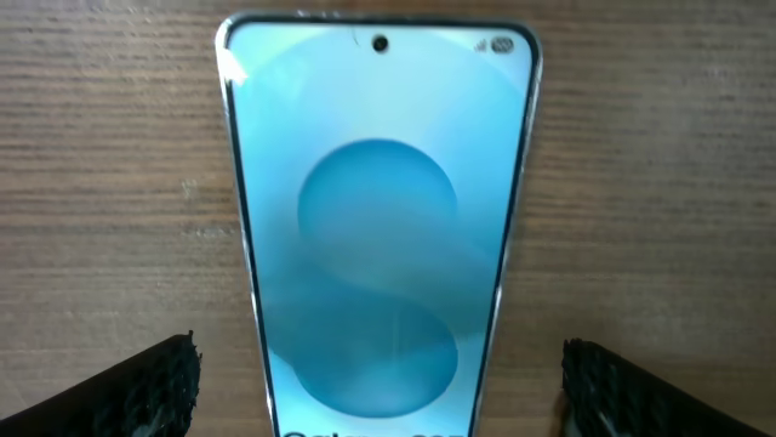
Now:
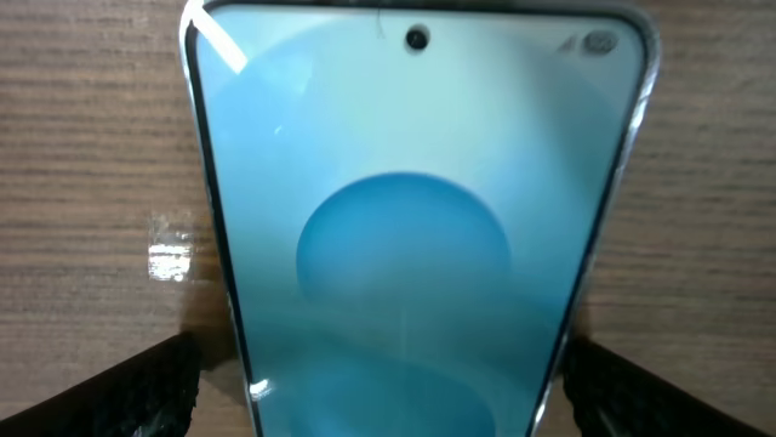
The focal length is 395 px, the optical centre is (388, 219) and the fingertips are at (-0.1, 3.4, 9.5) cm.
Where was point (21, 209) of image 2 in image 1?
[84, 179]
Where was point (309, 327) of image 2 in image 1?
[307, 266]
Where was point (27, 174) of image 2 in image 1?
[92, 150]
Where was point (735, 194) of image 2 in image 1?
[621, 157]
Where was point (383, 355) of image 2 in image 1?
[365, 290]
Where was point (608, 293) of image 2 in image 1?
[538, 239]
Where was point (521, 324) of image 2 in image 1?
[470, 260]
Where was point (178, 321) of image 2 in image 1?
[202, 270]
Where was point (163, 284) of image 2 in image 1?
[191, 239]
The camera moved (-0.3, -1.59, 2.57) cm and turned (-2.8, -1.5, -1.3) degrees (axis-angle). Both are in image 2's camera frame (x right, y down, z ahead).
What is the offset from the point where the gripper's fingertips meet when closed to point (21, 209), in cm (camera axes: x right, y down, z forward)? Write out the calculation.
Same point in image 1: (84, 179)
Lens distortion: small
With the camera's turn undone = (84, 179) rotated by (2.8, 1.5, 1.3) degrees = (99, 154)
Parallax in x = 99 - 21 = 78 px
Pixels from centre = 99 - 388 = -289 px
Depth = (focal length * move right - pixels from centre * move ahead) / parallax = (395 * (-0.3) - (-289) * 2.57) / 78 = (-118.5 - (-742.73)) / 78 = 624.23 / 78 = 8.0 cm
Right of the camera ~ -7.6 cm
Down from the camera ~ -0.2 cm
From the fingertips = (right, down, depth) - fingertips = (-7.6, -0.2, 8.0) - (-0.1, 3.4, 9.5) = (-7.5, -3.6, -1.5) cm
Is that point where the fingertips would close? no
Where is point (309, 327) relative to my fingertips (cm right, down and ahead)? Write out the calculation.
Same point in image 1: (307, 266)
Lens distortion: small
With the camera's turn undone = (307, 266) rotated by (2.8, 1.5, 1.3) degrees = (317, 245)
Parallax in y = 245 - 327 = -82 px
Pixels from centre = 245 - 219 = 26 px
Depth = (focal length * move down - pixels from centre * move ahead) / parallax = (395 * (-1.59) - 26 * 2.57) / (-82) = (-628.05 - 66.82) / (-82) = -694.87 / (-82) = 8.5 cm
Right of the camera = (x - centre x) * depth / focal length = (309 - 388) * 8.5 / 395 = -1.7 cm
Down from the camera = (y - centre y) * depth / focal length = (327 - 219) * 8.5 / 395 = 2.3 cm
From the fingertips = (right, down, depth) - fingertips = (-1.7, 2.3, 8.5) - (-0.1, 3.4, 9.5) = (-1.6, -1.1, -1.0) cm
Is that point where the fingertips would close? maybe
